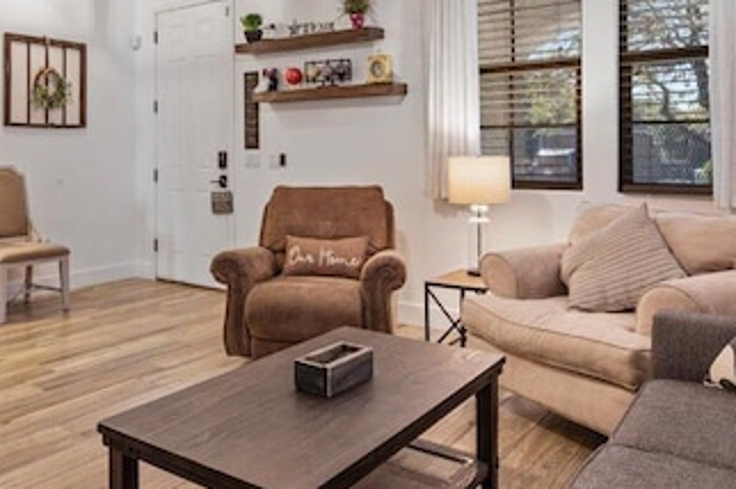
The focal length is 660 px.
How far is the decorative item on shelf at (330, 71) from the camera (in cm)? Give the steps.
Endpoints: (303, 73), (352, 70)
Actual span ~ 35.1 cm
Apparent span = sqrt((352 - 303)**2 + (73 - 70)**2) = 49 px
Distance = focal length * actual span / apparent span = 660 * 35.1 / 49 = 472.8 cm
